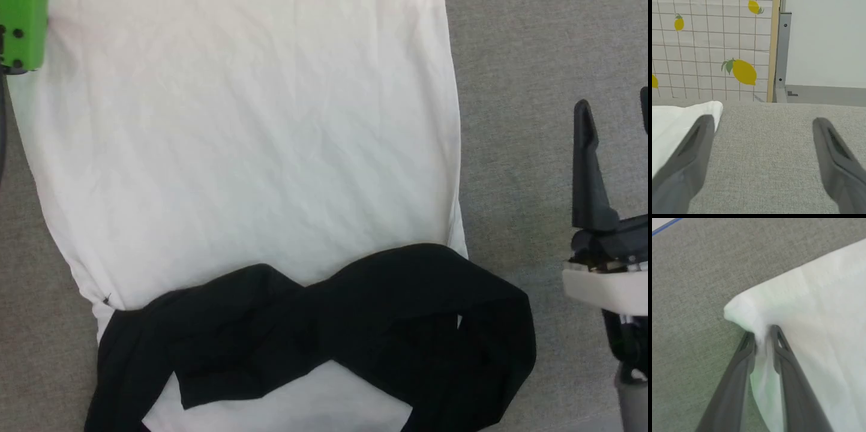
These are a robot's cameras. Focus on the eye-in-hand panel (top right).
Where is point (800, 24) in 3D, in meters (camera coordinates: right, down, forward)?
(0.160, -0.321, 0.959)

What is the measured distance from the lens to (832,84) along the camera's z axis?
1.092 meters

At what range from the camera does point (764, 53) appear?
0.813 metres

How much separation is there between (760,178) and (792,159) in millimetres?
42

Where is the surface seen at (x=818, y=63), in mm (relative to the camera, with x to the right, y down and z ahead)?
(249, -179, 1041)

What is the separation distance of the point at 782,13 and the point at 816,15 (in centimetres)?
13.5

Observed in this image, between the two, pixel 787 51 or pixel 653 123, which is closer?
pixel 653 123

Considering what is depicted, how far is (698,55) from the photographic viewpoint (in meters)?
0.827

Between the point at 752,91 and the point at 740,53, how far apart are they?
144 mm

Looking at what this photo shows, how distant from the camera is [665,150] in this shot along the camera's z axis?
23.9cm

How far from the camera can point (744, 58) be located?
0.825 m

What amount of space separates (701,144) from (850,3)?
983 mm

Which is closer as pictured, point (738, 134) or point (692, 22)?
point (738, 134)

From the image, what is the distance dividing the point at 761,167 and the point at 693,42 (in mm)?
670

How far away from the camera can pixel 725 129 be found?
283 millimetres

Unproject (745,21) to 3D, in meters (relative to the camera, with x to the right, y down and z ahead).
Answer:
(-0.043, -0.266, 0.762)

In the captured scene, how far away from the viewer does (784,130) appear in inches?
11.40

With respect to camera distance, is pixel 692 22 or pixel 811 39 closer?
pixel 692 22

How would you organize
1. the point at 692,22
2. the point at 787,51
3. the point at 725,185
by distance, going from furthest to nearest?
1. the point at 787,51
2. the point at 692,22
3. the point at 725,185

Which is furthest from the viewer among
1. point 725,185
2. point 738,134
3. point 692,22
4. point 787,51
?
point 787,51

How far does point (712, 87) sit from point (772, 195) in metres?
0.724

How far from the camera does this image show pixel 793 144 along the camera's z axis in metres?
0.265

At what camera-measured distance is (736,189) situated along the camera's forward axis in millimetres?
202
